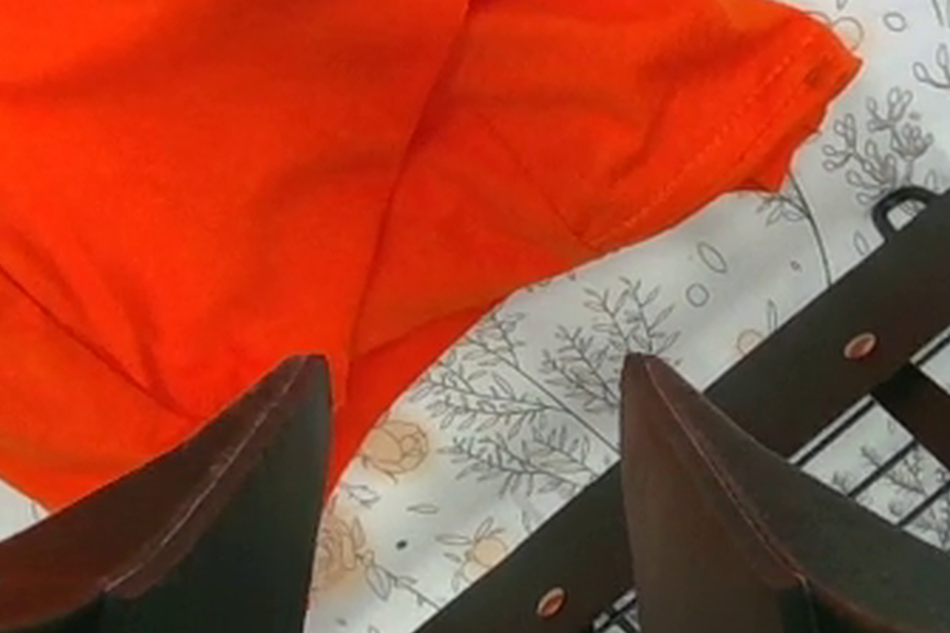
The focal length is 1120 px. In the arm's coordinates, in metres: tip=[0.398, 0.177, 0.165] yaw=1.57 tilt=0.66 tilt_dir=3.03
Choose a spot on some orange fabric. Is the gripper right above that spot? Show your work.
Orange fabric: at (146, 18)
Where the gripper would land: (431, 192)
Gap right in the picture: about -0.068 m
Gap up in the picture: about 0.045 m
Picture right, in the arm's axes = (cos(yaw), sin(yaw)) = (cos(1.57), sin(1.57)) = (0.001, 1.000)
Picture up, in the arm's axes = (-sin(yaw), cos(yaw)) = (-1.000, 0.001)
Move = gap right * picture right + gap up * picture up = -0.068 * (0.001, 1.000) + 0.045 * (-1.000, 0.001) = (-0.045, -0.068) m
Goal = tip + move = (0.398, 0.177) + (-0.045, -0.068) = (0.353, 0.109) m
Distance to move = sqrt((-0.045)^2 + (-0.068)^2) = 0.082 m
Lined up (within 0.02 m)? 0.082 >= 0.02, so no
